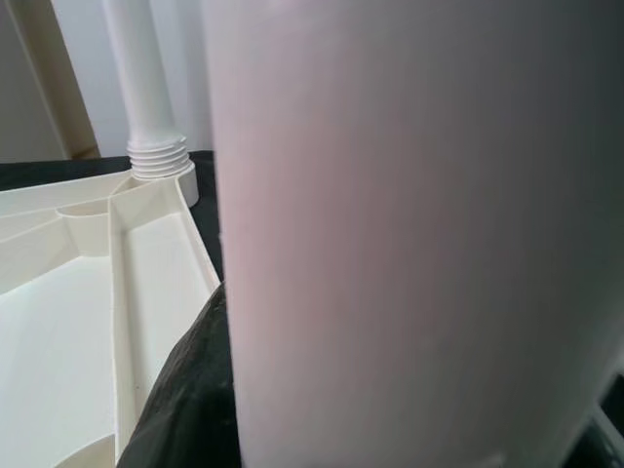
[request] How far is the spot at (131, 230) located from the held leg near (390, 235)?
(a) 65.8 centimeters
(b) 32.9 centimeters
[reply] b
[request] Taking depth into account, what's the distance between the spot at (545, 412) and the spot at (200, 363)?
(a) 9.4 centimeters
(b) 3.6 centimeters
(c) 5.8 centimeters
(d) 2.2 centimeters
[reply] c
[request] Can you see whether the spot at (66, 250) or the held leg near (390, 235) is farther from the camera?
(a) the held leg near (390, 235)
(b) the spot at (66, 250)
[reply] b
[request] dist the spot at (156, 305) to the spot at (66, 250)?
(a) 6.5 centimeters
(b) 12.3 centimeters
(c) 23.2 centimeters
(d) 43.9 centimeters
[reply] b
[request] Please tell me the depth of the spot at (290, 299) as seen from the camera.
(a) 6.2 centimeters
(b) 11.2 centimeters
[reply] a
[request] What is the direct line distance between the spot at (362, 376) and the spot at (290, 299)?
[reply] 1.8 centimeters
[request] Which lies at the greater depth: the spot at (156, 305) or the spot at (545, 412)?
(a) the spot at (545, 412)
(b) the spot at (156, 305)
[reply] b
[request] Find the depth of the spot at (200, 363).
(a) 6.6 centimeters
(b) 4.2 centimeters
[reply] a
